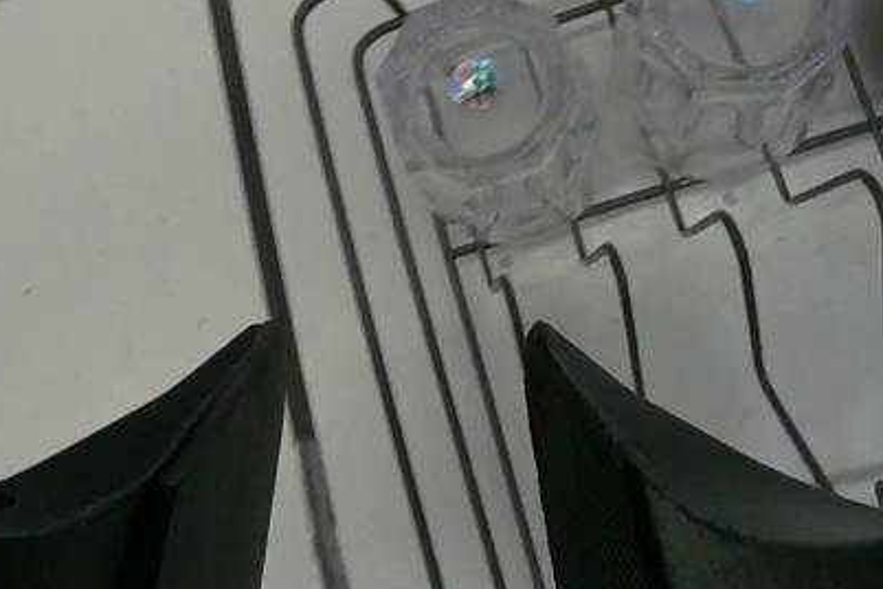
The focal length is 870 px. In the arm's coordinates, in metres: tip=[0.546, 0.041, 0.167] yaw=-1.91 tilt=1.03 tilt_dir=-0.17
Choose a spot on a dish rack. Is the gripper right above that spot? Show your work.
Dish rack: at (671, 264)
Where the gripper would land: (522, 330)
Gap right in the image: about 0.048 m
Gap up in the image: about 0.021 m
Image right, in the arm's axes = (cos(yaw), sin(yaw)) = (cos(-1.91), sin(-1.91)) = (-0.333, -0.943)
Image up, in the arm's axes = (-sin(yaw), cos(yaw)) = (0.943, -0.333)
Move = gap right * image right + gap up * image up = 0.048 * (-0.333, -0.943) + 0.021 * (0.943, -0.333) = (0.004, -0.052) m
Goal = tip + move = (0.546, 0.041) + (0.004, -0.052) = (0.550, -0.011) m
Distance to move = sqrt(0.004^2 + (-0.052)^2) = 0.052 m
Lined up (within 0.02 m)? 0.052 >= 0.02, so no
